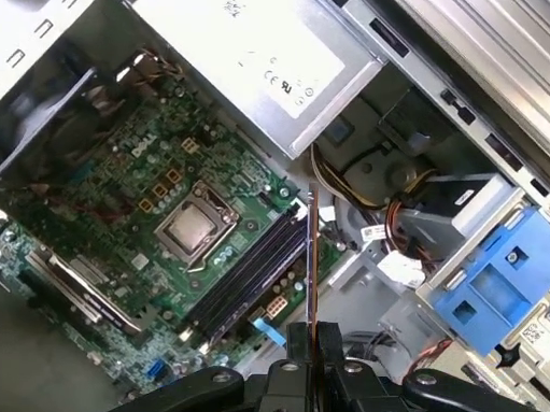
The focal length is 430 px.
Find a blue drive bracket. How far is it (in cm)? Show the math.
Position in the image: (520, 263)
Edge pixels: (476, 252), (533, 307)
Size in pixels = √((533 − 476)² + (307 − 252)²) = 79 px
Actual size ≈ 4.5 cm
Depth = focal length × actual size / size in pixels = 430 × 4.5 / 79 = 24.5 cm
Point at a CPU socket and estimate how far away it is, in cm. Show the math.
Position in the image: (202, 219)
Edge pixels: (172, 253), (221, 197)
Size in pixels = √((221 − 172)² + (253 − 197)²) = 74 px
Actual size ≈ 6.8 cm
Depth = focal length × actual size / size in pixels = 430 × 6.8 / 74 = 39.5 cm
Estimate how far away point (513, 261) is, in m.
0.25
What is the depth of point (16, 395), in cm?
30.6
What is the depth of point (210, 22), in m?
0.24
